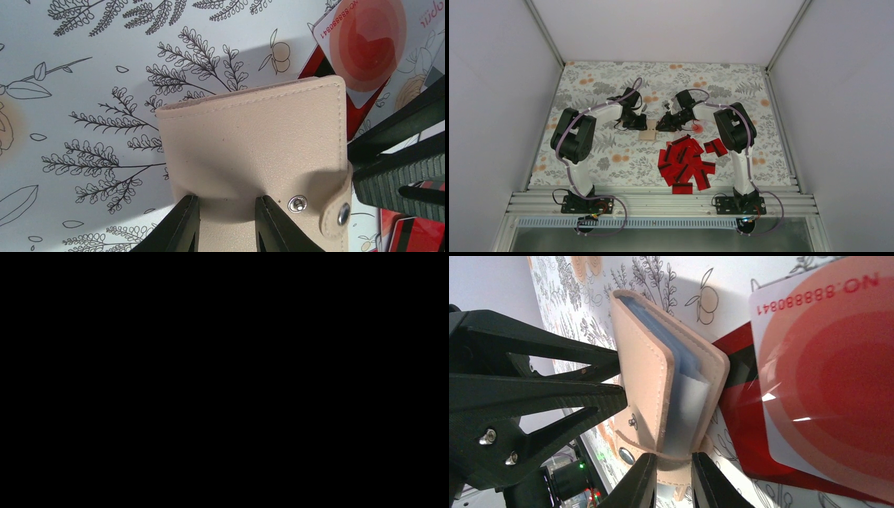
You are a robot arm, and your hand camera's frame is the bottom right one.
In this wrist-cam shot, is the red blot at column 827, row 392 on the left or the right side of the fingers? Right!
